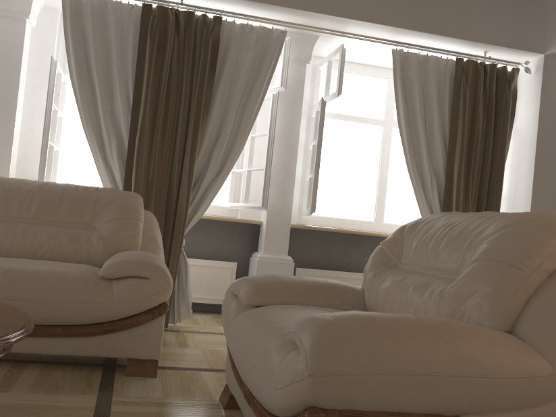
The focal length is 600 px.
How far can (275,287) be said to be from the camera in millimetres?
2369

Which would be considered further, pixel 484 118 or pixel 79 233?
pixel 484 118

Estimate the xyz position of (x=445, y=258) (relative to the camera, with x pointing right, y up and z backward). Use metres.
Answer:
(0.57, -0.17, -2.04)

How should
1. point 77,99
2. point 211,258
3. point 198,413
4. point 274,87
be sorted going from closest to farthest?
point 198,413
point 77,99
point 274,87
point 211,258

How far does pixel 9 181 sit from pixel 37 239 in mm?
440

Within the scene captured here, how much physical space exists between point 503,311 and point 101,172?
308cm

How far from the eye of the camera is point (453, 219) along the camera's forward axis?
7.30ft

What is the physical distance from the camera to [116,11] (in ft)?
13.4

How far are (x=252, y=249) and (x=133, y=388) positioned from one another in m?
2.53

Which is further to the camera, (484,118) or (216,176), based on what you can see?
(484,118)

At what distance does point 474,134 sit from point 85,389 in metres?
3.41

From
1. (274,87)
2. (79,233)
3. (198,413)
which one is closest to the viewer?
(198,413)

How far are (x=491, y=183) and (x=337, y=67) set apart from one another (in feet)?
5.55

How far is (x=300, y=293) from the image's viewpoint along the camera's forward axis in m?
2.37

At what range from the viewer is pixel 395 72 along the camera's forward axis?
15.0 ft

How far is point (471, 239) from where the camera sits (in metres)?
1.96

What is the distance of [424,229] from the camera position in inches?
91.3

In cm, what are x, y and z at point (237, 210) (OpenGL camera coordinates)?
(-35, -1, -514)

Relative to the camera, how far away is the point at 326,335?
1.43 m

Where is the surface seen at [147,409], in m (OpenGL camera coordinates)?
(-0.51, -0.79, -2.34)

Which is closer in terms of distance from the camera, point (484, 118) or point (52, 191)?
point (52, 191)

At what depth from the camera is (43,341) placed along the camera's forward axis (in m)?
2.71

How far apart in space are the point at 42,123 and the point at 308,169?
2212mm
